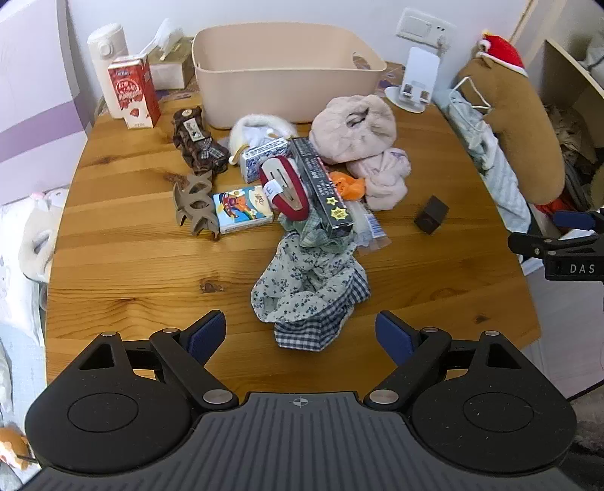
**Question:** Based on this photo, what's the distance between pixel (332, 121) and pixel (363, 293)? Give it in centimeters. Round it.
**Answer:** 21 centimeters

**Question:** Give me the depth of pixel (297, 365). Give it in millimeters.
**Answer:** 286 millimeters

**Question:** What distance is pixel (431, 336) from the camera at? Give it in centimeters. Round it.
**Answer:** 9 centimeters

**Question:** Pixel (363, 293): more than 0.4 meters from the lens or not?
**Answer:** no

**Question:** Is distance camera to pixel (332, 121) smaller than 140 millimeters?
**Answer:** no

